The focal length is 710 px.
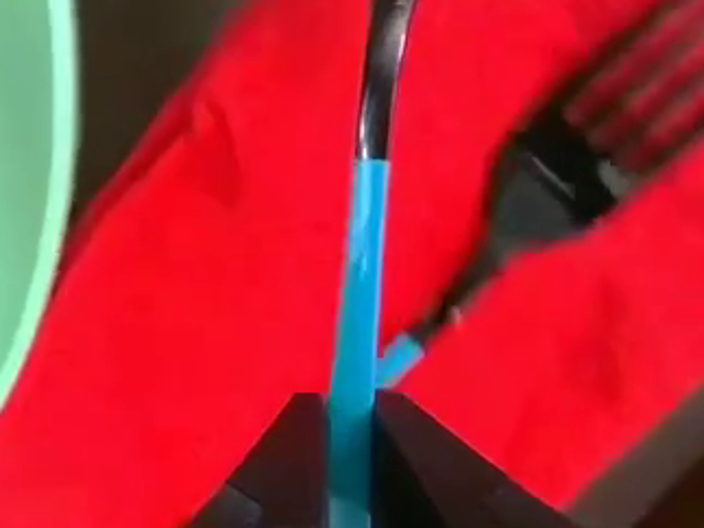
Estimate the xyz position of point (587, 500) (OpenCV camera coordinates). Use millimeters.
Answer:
(54, 55, 168)

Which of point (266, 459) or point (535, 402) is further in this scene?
point (535, 402)

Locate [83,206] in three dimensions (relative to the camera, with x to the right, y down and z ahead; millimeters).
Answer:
(-61, -13, 155)

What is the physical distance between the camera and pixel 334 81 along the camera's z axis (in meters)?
0.14

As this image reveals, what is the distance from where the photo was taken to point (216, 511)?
0.214ft

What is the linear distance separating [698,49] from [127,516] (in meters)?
0.16

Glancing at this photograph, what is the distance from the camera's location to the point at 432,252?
0.15 m

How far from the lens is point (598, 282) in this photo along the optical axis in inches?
6.00

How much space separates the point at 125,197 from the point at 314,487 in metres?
0.10

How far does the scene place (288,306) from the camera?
0.15 m

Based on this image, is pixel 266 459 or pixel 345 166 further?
pixel 345 166

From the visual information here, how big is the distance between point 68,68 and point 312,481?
81 mm

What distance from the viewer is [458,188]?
14.9 cm

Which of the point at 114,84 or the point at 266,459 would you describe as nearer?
the point at 266,459

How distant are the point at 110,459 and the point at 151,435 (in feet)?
0.04

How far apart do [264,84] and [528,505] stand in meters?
0.10

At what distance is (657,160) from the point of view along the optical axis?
14.6cm

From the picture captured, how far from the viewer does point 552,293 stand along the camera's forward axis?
153 mm

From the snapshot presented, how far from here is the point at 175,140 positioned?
148 millimetres

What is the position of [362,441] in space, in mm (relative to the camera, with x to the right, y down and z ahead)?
(1, 23, 92)
